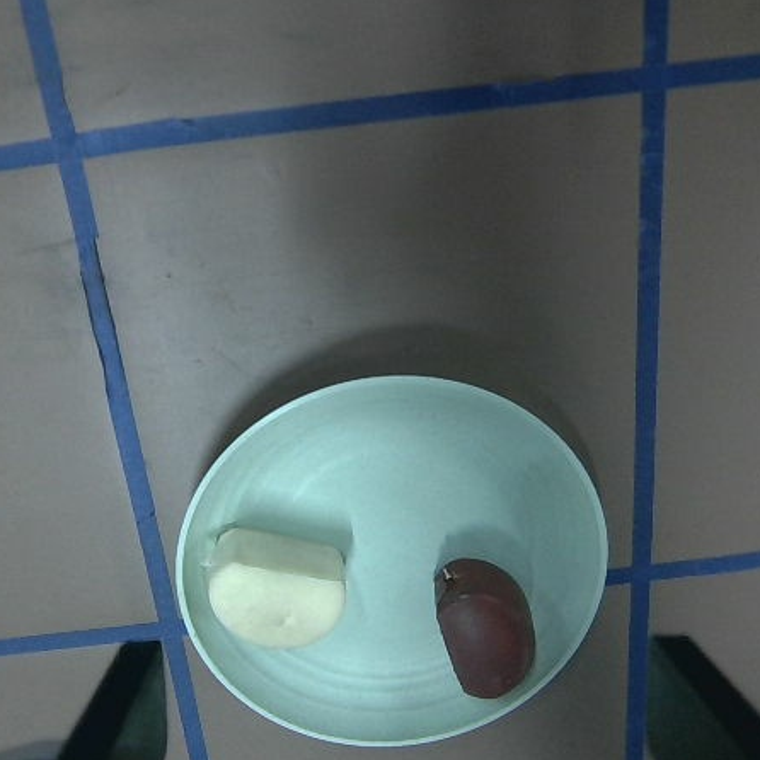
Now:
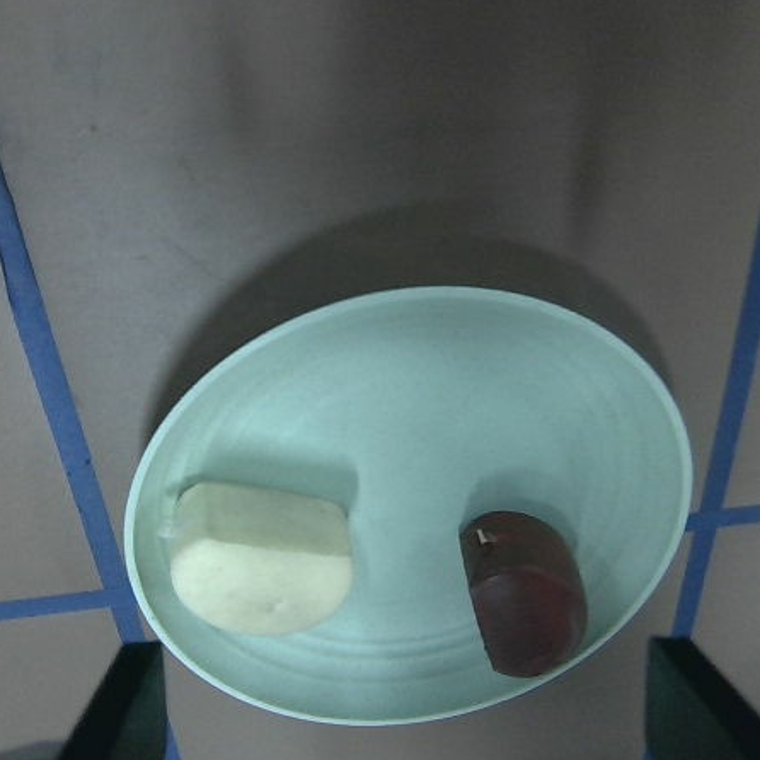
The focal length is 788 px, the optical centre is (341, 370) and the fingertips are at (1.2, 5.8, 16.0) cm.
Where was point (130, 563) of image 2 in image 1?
[179, 587]
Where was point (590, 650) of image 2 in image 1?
[547, 678]
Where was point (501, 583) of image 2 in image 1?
[462, 608]
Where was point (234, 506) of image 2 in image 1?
[257, 544]
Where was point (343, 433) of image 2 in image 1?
[340, 492]
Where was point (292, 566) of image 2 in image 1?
[298, 587]
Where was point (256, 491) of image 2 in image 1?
[275, 535]
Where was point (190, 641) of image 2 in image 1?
[222, 659]
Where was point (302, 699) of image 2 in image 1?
[312, 720]
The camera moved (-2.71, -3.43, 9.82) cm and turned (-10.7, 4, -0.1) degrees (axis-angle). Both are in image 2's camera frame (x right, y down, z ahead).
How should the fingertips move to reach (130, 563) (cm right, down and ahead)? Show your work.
Same point in image 1: (179, 587)
Lens distortion: small
With the camera's turn undone = (179, 587) rotated by (10.7, -4, 0.1) degrees = (127, 437)
Disparity in y = 437 − 563 = -126 px
Pixels from centre = 437 − 370 = 67 px
Depth = (focal length × move down − pixels from centre × move ahead) / disparity = (788 × (-3.43) − 67 × 9.82) / (-126) = (-2702.84 − 657.94) / (-126) = -3360.78 / (-126) = 26.7 cm
Right of the camera = (x − centre x) × depth / focal length = (130 − 341) × 26.7 / 788 = -7.1 cm
Down from the camera = (y − centre y) × depth / focal length = (563 − 370) × 26.7 / 788 = 6.5 cm
Offset = (right, down, depth) − fingertips = (-7.1, 6.5, 26.7) − (1.2, 5.8, 16.0) = (-8.3, 0.7, 10.7) cm
Between the fingers? no
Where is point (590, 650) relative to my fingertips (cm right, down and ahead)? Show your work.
Same point in image 1: (547, 678)
Lens distortion: small
With the camera's turn undone = (547, 678) rotated by (10.7, -4, 0.1) degrees = (480, 515)
Disparity in y = 515 − 650 = -135 px
Pixels from centre = 515 − 370 = 145 px
Depth = (focal length × move down − pixels from centre × move ahead) / disparity = (788 × (-3.43) − 145 × 9.82) / (-135) = (-2702.84 − 1423.9) / (-135) = -4126.74 / (-135) = 30.6 cm
Right of the camera = (x − centre x) × depth / focal length = (590 − 341) × 30.6 / 788 = 9.7 cm
Down from the camera = (y − centre y) × depth / focal length = (650 − 370) × 30.6 / 788 = 10.9 cm
Offset = (right, down, depth) − fingertips = (9.7, 10.9, 30.6) − (1.2, 5.8, 16.0) = (8.5, 5.1, 14.6) cm
Between the fingers? no
